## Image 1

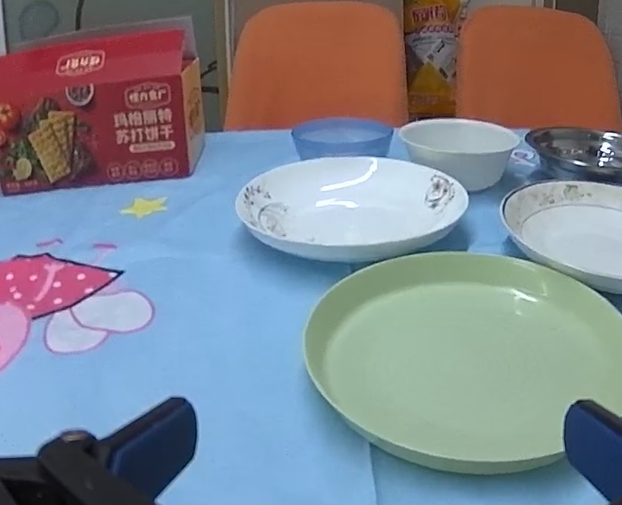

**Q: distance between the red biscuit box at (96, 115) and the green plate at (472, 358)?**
442 mm

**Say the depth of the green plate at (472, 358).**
297 mm

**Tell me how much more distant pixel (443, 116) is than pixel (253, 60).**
320 mm

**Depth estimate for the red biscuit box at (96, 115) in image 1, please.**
541 mm

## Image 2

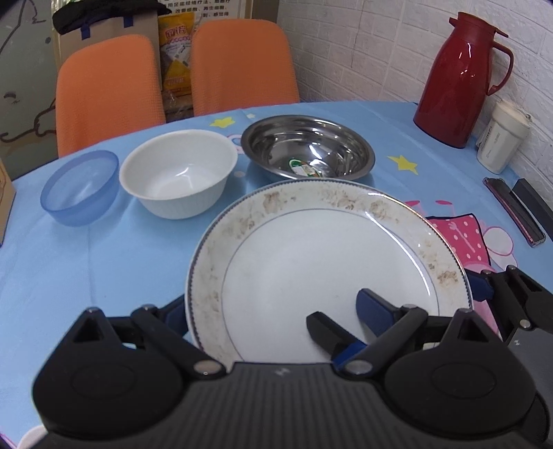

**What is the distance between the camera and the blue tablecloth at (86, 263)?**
185 mm

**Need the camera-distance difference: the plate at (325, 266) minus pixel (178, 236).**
-46 mm

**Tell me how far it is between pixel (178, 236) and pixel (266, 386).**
192 mm

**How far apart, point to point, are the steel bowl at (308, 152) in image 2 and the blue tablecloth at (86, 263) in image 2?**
269 mm

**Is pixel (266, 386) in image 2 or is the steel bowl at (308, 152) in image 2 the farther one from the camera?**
the steel bowl at (308, 152) in image 2

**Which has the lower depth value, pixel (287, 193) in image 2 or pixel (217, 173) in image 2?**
pixel (287, 193) in image 2

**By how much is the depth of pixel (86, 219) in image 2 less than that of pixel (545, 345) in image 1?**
101 mm

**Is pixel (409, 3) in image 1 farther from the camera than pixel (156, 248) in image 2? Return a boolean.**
true

